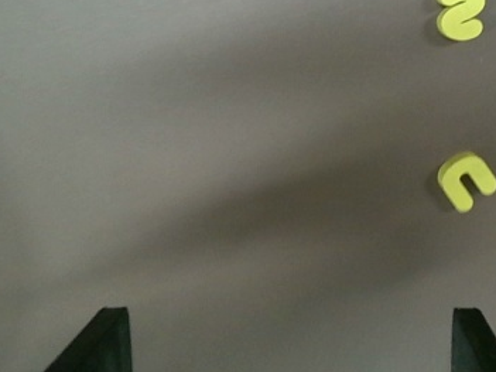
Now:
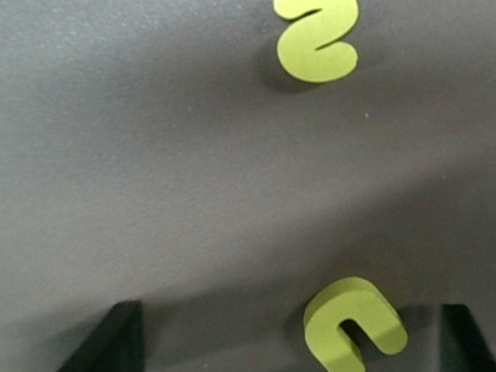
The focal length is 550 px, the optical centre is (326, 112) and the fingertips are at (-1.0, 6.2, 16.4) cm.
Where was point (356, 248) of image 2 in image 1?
[470, 134]
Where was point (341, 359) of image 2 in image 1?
[460, 196]
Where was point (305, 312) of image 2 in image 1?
[441, 169]
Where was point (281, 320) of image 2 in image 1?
[426, 174]
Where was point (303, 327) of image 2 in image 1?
[439, 177]
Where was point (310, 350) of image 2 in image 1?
[443, 190]
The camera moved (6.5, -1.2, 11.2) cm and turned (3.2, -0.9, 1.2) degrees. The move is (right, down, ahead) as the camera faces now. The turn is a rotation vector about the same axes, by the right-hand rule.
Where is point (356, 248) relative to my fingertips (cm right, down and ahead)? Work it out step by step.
In image 1: (470, 134)
Lens distortion: small
Corrected for the turn = (470, 134) rotated by (-3.2, 0.9, -1.2) degrees = (481, 162)
Shift in x = 481 - 356 = 125 px
Pixels from centre = 481 - 326 = 155 px
Depth = (focal length * move right - pixels from centre * move ahead) / shift = (550 * 6.5 - 155 * 11.2) / 125 = (3575 - 1736) / 125 = 1839 / 125 = 14.7 cm
Right of the camera = (x - centre x) * depth / focal length = (356 - 326) * 14.7 / 550 = 0.8 cm
Down from the camera = (y - centre y) * depth / focal length = (248 - 112) * 14.7 / 550 = 3.6 cm
From the fingertips = (right, down, depth) - fingertips = (0.8, 3.6, 14.7) - (-1.0, 6.2, 16.4) = (1.8, -2.6, -1.7) cm
Would closing now pinch that exact spot? no
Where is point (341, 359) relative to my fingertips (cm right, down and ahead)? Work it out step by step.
In image 1: (460, 196)
Lens distortion: small
Corrected for the turn = (460, 196) rotated by (-3.2, 0.9, -1.2) degrees = (473, 225)
Shift in y = 225 - 359 = -134 px
Pixels from centre = 225 - 112 = 113 px
Depth = (focal length * move down - pixels from centre * move ahead) / shift = (550 * (-1.2) - 113 * 11.2) / (-134) = (-660 - 1265.6) / (-134) = -1925.6 / (-134) = 14.4 cm
Right of the camera = (x - centre x) * depth / focal length = (341 - 326) * 14.4 / 550 = 0.4 cm
Down from the camera = (y - centre y) * depth / focal length = (359 - 112) * 14.4 / 550 = 6.5 cm
From the fingertips = (right, down, depth) - fingertips = (0.4, 6.5, 14.4) - (-1.0, 6.2, 16.4) = (1.4, 0.3, -2.0) cm
Would closing now pinch that exact spot? yes
